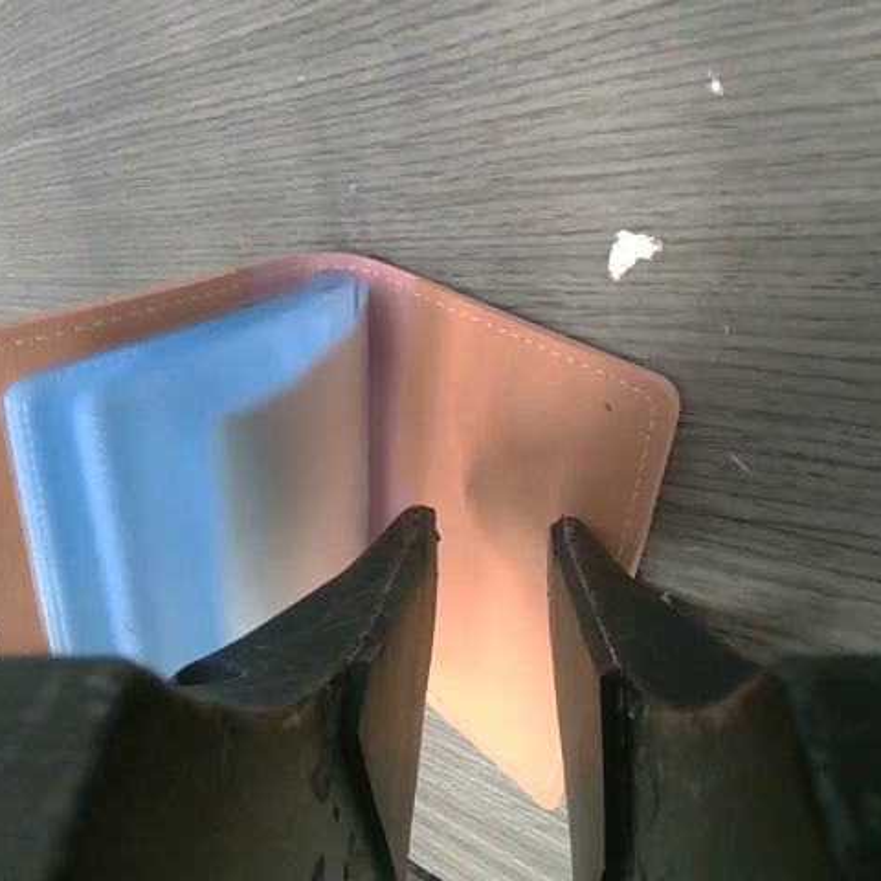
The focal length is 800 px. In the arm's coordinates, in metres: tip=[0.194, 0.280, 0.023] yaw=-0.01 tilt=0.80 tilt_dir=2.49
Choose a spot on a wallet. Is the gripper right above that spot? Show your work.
Wallet: at (516, 426)
Going straight down, the gripper lands at: (532, 508)
Gap right in the image ≈ -0.004 m
Gap up in the image ≈ 0.017 m
Image right, in the arm's axes = (cos(yaw), sin(yaw)) = (cos(-0.01), sin(-0.01)) = (1.000, -0.010)
Image up, in the arm's axes = (-sin(yaw), cos(yaw)) = (0.010, 1.000)
Move = gap right × image right + gap up × image up = -0.004 × (1.000, -0.010) + 0.017 × (0.010, 1.000) = (-0.004, 0.017) m
Goal = tip + move = (0.194, 0.280) + (-0.004, 0.017) = (0.190, 0.297) m
Length of the move = √((-0.004)² + 0.017²) = 0.017 m
Lined up (within 0.02 m)? 0.017 < 0.02, so yes
